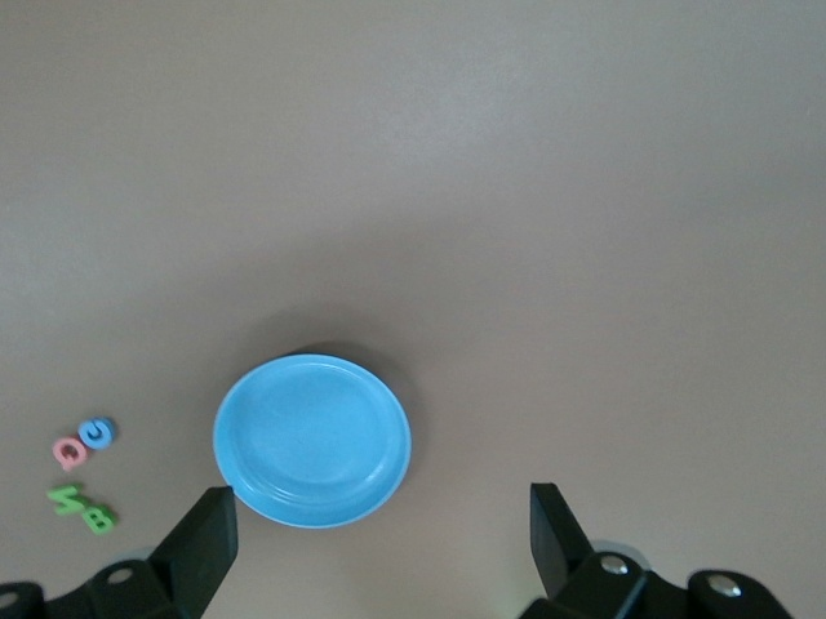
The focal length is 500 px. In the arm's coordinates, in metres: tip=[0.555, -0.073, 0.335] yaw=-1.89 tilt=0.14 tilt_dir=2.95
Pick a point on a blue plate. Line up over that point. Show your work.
Blue plate: pixel (312, 441)
Where the gripper would land: (395, 286)
Error right in the picture ≈ -0.090 m
Error up in the picture ≈ -0.167 m
Picture right, in the arm's axes = (cos(yaw), sin(yaw)) = (cos(-1.89), sin(-1.89)) = (-0.314, -0.949)
Picture up, in the arm's axes = (-sin(yaw), cos(yaw)) = (0.949, -0.314)
Move = error right * picture right + error up * picture up = -0.090 * (-0.314, -0.949) + (-0.167) * (0.949, -0.314) = (-0.130, 0.138) m
Target = tip + move = (0.555, -0.073) + (-0.130, 0.138) = (0.425, 0.065) m
Length of the move = sqrt((-0.130)^2 + 0.138^2) = 0.190 m
Lined up already (within 0.02 m)? 0.190 >= 0.02, so no
